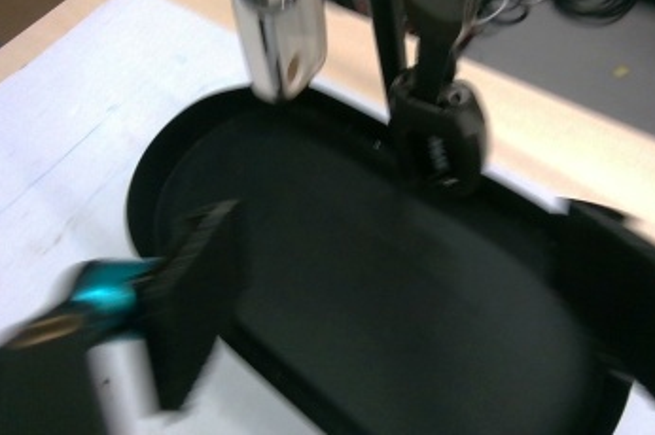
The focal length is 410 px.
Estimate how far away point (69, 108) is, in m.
0.344
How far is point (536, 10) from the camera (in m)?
1.179
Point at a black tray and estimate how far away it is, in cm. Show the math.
Location: (407, 328)
Opposite edges: (141, 165), (600, 406)
Size in pixels = √((600 - 141)² + (406 - 165)²) = 518 px
Physical size ≈ 29.4 cm
Distance = focal length · physical size / size in pixels = 410 · 29.4 / 518 = 23.3 cm
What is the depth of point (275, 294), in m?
0.241
